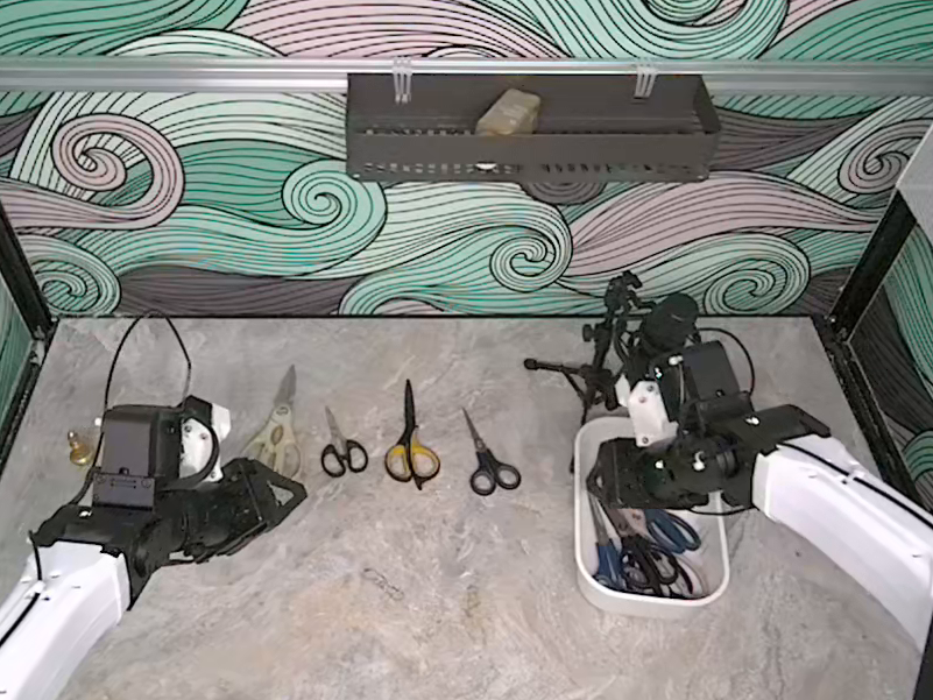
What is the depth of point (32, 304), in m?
1.224
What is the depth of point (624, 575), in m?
0.952
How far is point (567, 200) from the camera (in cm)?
113.2
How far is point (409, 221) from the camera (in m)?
1.152
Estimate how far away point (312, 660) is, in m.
0.908
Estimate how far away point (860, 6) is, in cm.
93.2
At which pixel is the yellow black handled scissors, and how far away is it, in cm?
(410, 455), 107.3 cm
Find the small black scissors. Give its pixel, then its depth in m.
(340, 457), 1.082 m
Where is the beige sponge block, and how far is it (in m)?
(513, 112), 0.927 m
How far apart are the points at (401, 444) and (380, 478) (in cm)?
5.4
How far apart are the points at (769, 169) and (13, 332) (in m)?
1.060
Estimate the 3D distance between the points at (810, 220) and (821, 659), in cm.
58.6
